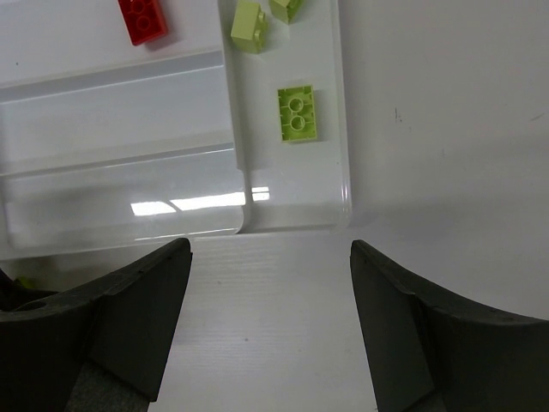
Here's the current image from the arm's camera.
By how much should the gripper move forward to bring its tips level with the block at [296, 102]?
178 millimetres.

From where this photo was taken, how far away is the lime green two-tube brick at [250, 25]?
284 millimetres.

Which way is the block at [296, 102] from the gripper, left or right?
Right.

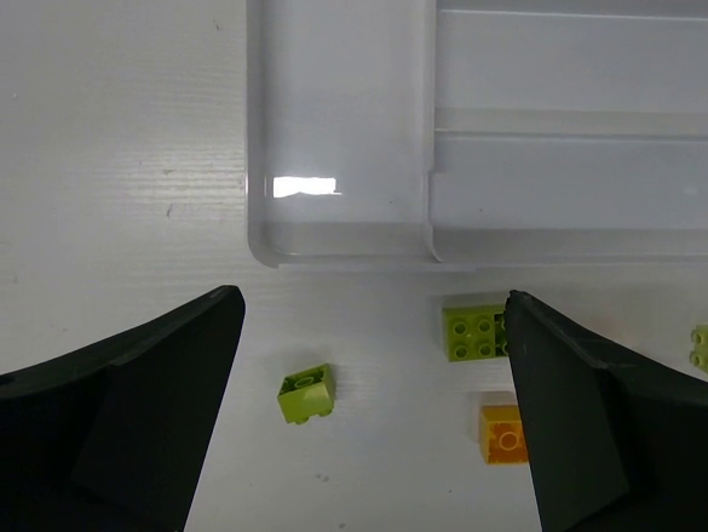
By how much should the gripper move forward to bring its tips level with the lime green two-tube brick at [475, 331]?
74 millimetres.

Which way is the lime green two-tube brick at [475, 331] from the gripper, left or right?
Right.

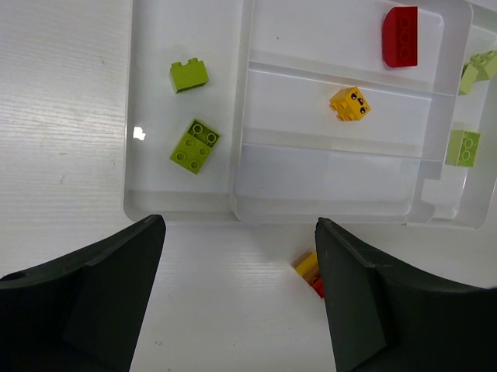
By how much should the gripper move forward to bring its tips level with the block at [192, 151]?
138 millimetres.

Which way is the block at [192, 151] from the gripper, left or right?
Left.

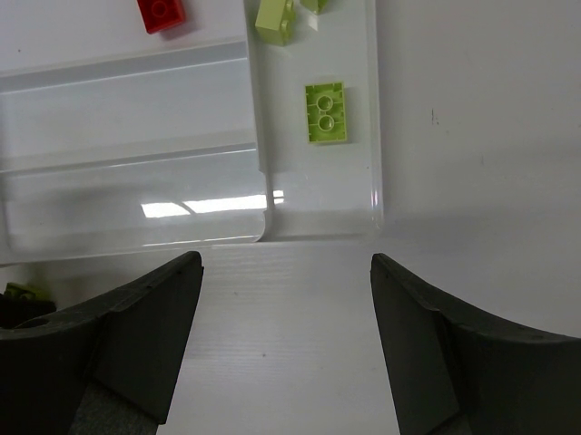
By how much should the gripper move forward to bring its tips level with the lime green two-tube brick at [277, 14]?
214 millimetres.

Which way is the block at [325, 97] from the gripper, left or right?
Right.

